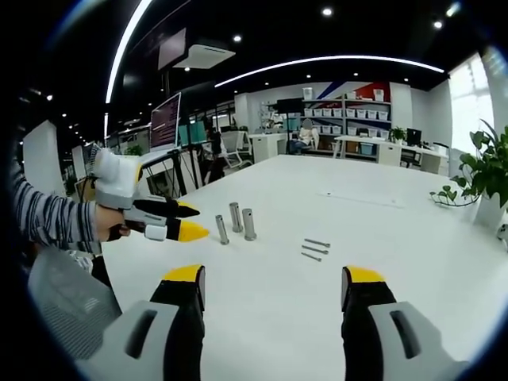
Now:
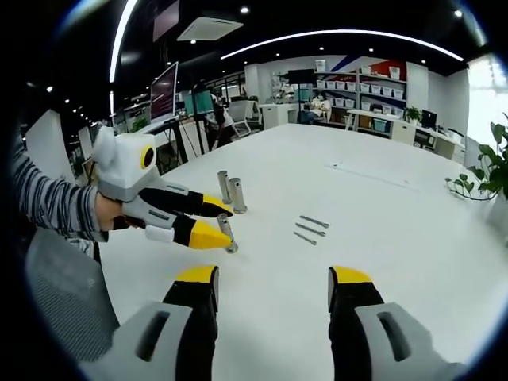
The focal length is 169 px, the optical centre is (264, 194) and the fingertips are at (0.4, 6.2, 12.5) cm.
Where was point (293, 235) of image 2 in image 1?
[300, 255]
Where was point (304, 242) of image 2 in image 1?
[310, 260]
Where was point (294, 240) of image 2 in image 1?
[301, 260]
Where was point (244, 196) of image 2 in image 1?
[254, 225]
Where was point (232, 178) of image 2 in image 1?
[244, 209]
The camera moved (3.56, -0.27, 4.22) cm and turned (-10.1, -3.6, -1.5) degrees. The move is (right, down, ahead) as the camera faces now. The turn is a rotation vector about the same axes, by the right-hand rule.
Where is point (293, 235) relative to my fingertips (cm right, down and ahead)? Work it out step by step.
Same point in image 1: (300, 255)
Lens distortion: too large to triangulate
Depth ≈ 24.9 cm
Right of the camera ≈ 4.4 cm
Down from the camera ≈ 6.3 cm
Offset = (right, down, depth) - fingertips = (4.4, 6.3, 24.9) - (0.4, 6.2, 12.5) = (4.0, 0.1, 12.4) cm
Would the fingertips close on that exact spot? no
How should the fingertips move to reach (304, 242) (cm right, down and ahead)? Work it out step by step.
Same point in image 1: (310, 260)
Lens distortion: too large to triangulate
Depth ≈ 23.4 cm
Right of the camera ≈ 5.9 cm
Down from the camera ≈ 7.1 cm
Offset = (right, down, depth) - fingertips = (5.9, 7.1, 23.4) - (0.4, 6.2, 12.5) = (5.5, 0.9, 10.9) cm
Would the fingertips close on that exact spot? no
